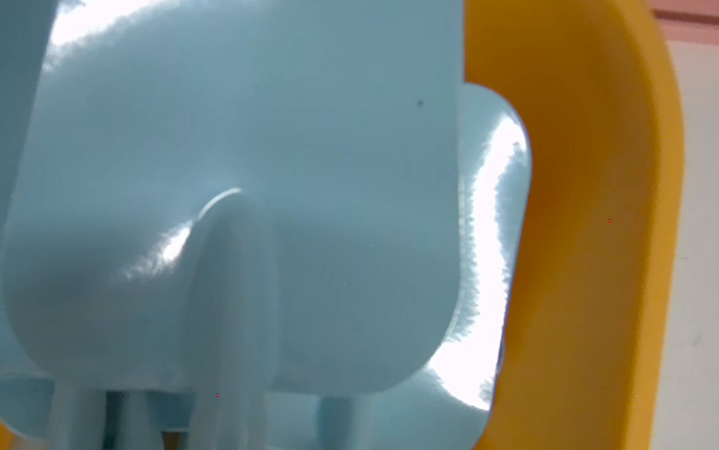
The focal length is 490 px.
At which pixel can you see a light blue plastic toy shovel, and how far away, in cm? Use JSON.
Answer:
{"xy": [230, 155], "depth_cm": 8.6}

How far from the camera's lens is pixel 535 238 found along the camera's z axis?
0.14m

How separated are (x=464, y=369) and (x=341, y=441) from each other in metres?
0.04

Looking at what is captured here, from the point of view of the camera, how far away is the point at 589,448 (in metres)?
0.12

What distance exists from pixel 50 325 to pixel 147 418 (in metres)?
0.04

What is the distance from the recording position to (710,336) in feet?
0.67

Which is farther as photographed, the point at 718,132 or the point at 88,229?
the point at 718,132

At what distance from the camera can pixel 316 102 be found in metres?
0.09

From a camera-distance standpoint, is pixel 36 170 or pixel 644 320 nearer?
pixel 36 170

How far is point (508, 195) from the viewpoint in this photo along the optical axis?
125mm

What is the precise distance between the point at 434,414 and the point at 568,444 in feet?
0.09

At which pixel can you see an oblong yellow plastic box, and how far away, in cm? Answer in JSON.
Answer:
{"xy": [588, 306], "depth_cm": 12.4}

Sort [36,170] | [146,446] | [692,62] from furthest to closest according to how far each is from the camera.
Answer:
1. [692,62]
2. [146,446]
3. [36,170]

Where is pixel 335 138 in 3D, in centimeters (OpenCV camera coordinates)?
(-0.5, -1.4, 9.2)

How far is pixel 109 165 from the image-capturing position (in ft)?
0.26

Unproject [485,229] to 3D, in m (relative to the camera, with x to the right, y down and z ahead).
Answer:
(0.026, 0.002, 0.124)

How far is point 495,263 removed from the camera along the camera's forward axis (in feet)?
0.42

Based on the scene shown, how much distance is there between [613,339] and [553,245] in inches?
0.98

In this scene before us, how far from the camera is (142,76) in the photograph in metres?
0.08
